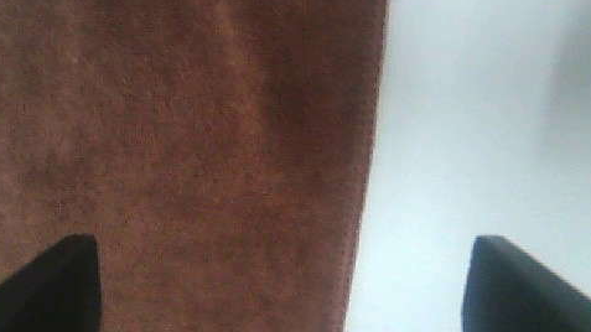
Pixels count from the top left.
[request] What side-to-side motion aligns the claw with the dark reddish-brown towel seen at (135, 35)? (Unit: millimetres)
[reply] 42mm to the left
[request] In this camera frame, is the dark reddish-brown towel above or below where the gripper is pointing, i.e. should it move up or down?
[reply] up
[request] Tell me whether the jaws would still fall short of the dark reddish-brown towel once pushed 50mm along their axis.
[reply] yes
